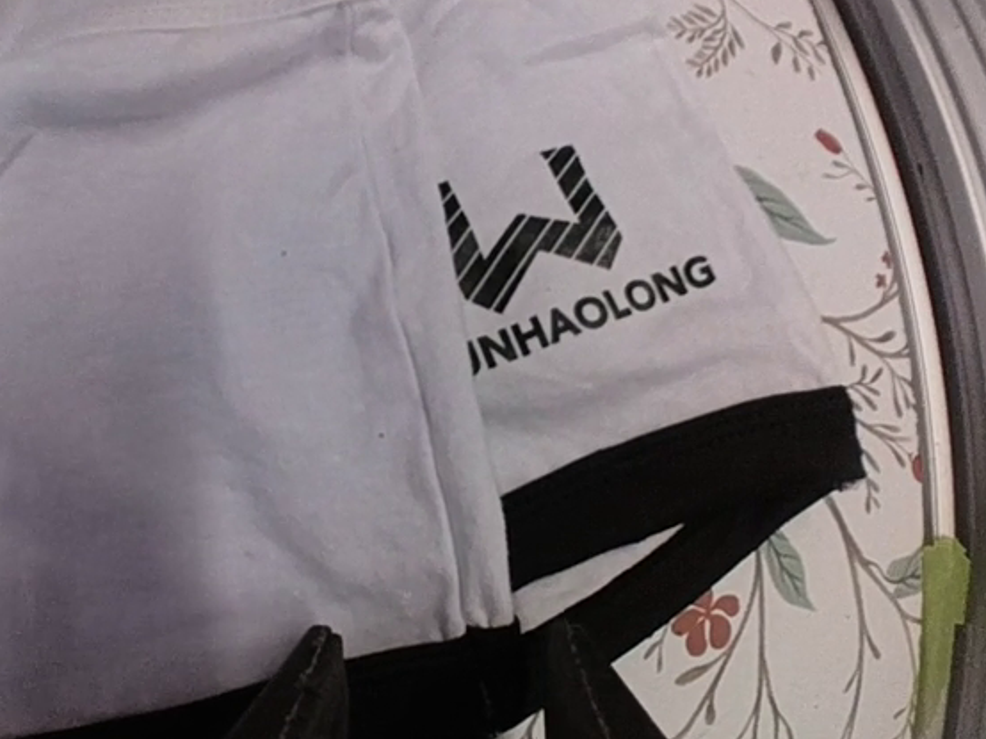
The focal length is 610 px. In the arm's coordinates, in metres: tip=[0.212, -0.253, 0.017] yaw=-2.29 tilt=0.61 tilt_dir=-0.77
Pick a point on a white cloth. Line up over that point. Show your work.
White cloth: at (184, 424)
Spot straight below the gripper: (445, 635)
Gap right in the image ≈ -0.047 m
Gap up in the image ≈ 0.039 m
Image right, in the arm's axes = (cos(yaw), sin(yaw)) = (cos(-2.29), sin(-2.29)) = (-0.659, -0.752)
Image up, in the arm's axes = (-sin(yaw), cos(yaw)) = (0.752, -0.659)
Move = gap right × image right + gap up × image up = -0.047 × (-0.659, -0.752) + 0.039 × (0.752, -0.659) = (0.060, 0.010) m
Goal = tip + move = (0.212, -0.253) + (0.060, 0.010) = (0.272, -0.243) m
Length of the move = √(0.060² + 0.010²) = 0.061 m
Lined up already (within 0.02 m)? 0.061 ≥ 0.02, so no
